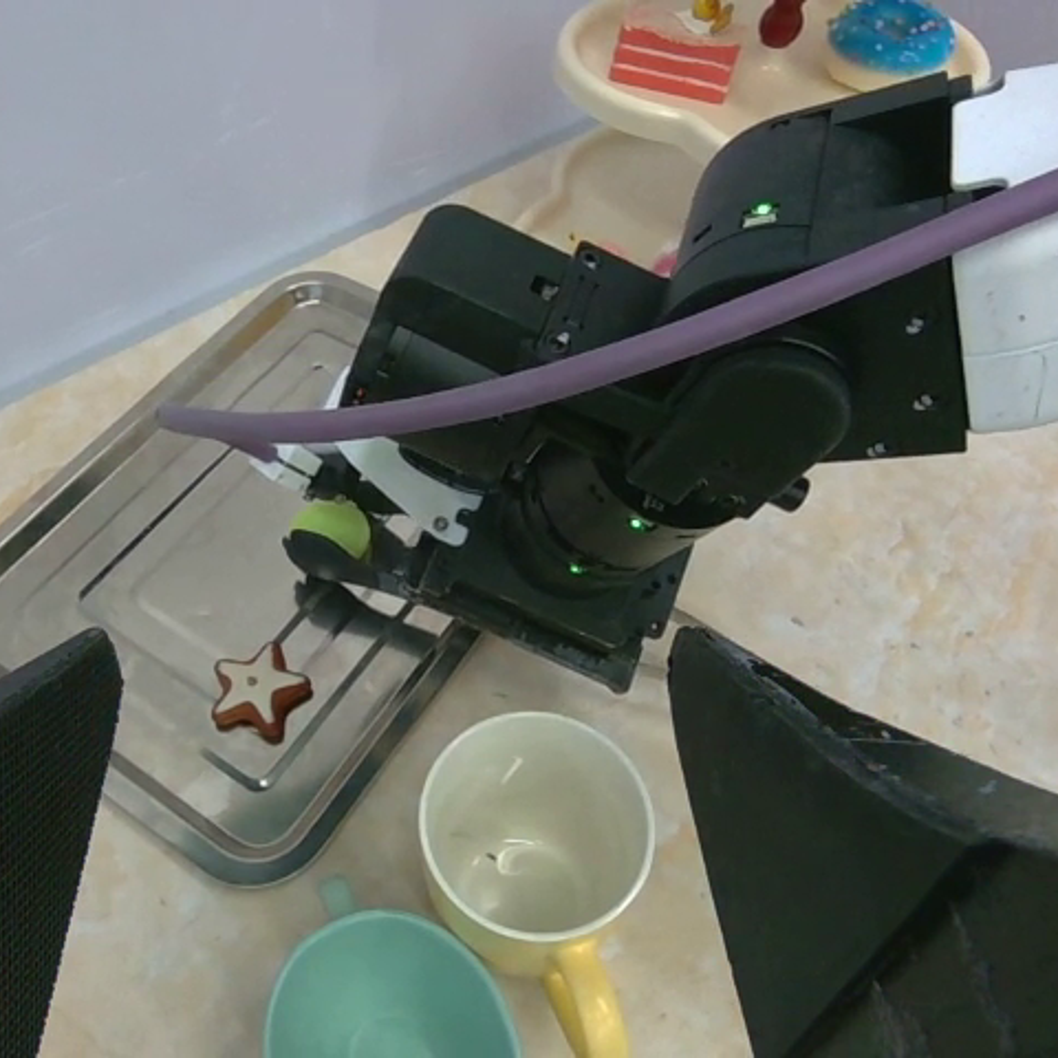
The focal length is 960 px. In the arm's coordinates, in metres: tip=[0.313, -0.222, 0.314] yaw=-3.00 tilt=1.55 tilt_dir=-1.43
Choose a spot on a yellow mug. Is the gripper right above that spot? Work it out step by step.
Yellow mug: at (536, 816)
Where the gripper would land: (437, 1028)
Offset right in the image ≈ 0.043 m
Offset up in the image ≈ 0.077 m
Image right, in the arm's axes = (cos(yaw), sin(yaw)) = (cos(-3.00), sin(-3.00)) = (-0.990, -0.141)
Image up, in the arm's axes = (-sin(yaw), cos(yaw)) = (0.141, -0.990)
Move = offset right × image right + offset up × image up = 0.043 × (-0.990, -0.141) + 0.077 × (0.141, -0.990) = (-0.032, -0.082) m
Target = tip + move = (0.313, -0.222) + (-0.032, -0.082) = (0.281, -0.304) m
Length of the move = √((-0.032)² + (-0.082)²) = 0.088 m
Lined up (within 0.02 m)? 0.088 ≥ 0.02, so no
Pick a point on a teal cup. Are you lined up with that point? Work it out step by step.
Teal cup: at (386, 992)
Where the gripper would land: (437, 1028)
Offset right in the image ≈ -0.019 m
Offset up in the image ≈ 0.014 m
Image right, in the arm's axes = (cos(yaw), sin(yaw)) = (cos(-3.00), sin(-3.00)) = (-0.990, -0.141)
Image up, in the arm's axes = (-sin(yaw), cos(yaw)) = (0.141, -0.990)
Move = offset right × image right + offset up × image up = -0.019 × (-0.990, -0.141) + 0.014 × (0.141, -0.990) = (0.021, -0.011) m
Target = tip + move = (0.313, -0.222) + (0.021, -0.011) = (0.334, -0.233) m
Length of the move = √(0.021² + (-0.011)²) = 0.024 m
Lined up (within 0.02 m)? 0.024 ≥ 0.02, so no
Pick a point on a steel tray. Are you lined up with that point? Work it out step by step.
Steel tray: at (133, 552)
Where the gripper would land: (437, 1028)
Offset right in the image ≈ -0.161 m
Offset up in the image ≈ 0.246 m
Image right, in the arm's axes = (cos(yaw), sin(yaw)) = (cos(-3.00), sin(-3.00)) = (-0.990, -0.141)
Image up, in the arm's axes = (-sin(yaw), cos(yaw)) = (0.141, -0.990)
Move = offset right × image right + offset up × image up = -0.161 × (-0.990, -0.141) + 0.246 × (0.141, -0.990) = (0.194, -0.221) m
Target = tip + move = (0.313, -0.222) + (0.194, -0.221) = (0.507, -0.443) m
Length of the move = √(0.194² + (-0.221)²) = 0.294 m
Lined up (within 0.02 m)? 0.294 ≥ 0.02, so no
